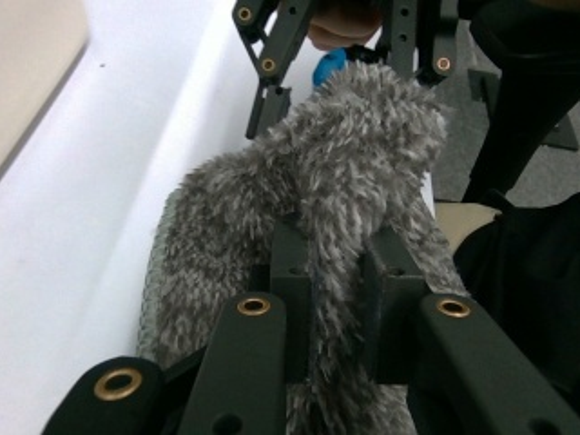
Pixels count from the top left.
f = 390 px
If I'm looking through this camera, how far away is pixel (396, 406), in inches?
Answer: 3.4 in from the camera.
If I'm looking through this camera, how far away is pixel (15, 319), in inches?
Answer: 8.4 in from the camera.
If I'm looking through this camera, how far away is pixel (37, 390), in inches?
Answer: 7.7 in from the camera.
If I'm looking through this camera, how far away is pixel (483, 67), in inches?
Answer: 57.2 in from the camera.
If I'm looking through this camera, how far away is pixel (493, 84), in inches?
Answer: 54.5 in from the camera.
